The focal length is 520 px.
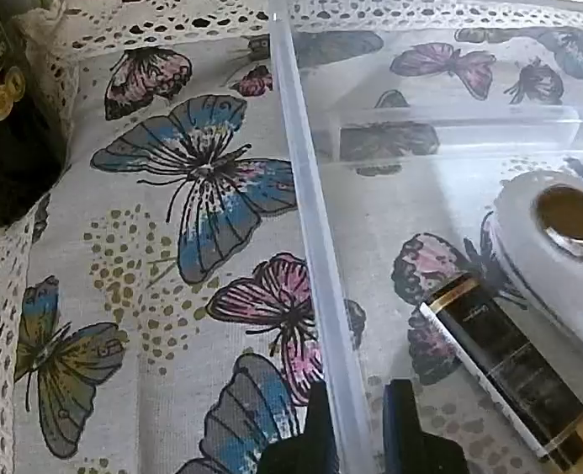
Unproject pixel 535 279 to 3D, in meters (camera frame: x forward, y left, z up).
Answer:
(0.152, -0.078, -0.013)

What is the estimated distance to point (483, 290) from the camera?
165 mm

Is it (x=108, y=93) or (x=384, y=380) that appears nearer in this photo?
(x=384, y=380)

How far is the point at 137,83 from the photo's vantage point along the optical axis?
24.3cm

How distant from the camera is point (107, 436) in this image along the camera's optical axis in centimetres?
15.5

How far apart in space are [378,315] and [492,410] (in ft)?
0.168

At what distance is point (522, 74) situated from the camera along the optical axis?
0.645 ft

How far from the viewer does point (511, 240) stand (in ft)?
0.512

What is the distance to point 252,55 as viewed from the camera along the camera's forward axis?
0.813 ft

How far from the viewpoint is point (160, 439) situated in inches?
6.06

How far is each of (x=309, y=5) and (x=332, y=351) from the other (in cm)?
12.4

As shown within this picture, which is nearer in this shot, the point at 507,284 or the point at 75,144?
the point at 507,284

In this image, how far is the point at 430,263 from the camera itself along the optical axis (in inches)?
7.34

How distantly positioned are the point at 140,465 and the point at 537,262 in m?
0.143

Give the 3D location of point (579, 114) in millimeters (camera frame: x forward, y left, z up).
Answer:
(212, -133, 60)

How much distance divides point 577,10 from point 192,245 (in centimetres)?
17.8

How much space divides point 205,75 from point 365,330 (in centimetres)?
14.8

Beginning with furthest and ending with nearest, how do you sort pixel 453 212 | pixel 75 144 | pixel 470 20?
pixel 75 144 > pixel 453 212 > pixel 470 20

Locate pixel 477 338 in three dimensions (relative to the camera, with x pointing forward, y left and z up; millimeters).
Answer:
(155, -59, -32)

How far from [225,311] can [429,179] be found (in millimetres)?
101

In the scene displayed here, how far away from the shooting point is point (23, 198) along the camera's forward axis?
0.707 feet

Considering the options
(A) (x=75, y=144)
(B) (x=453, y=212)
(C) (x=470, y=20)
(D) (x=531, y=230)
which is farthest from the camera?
(A) (x=75, y=144)

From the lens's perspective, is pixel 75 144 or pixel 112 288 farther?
pixel 75 144
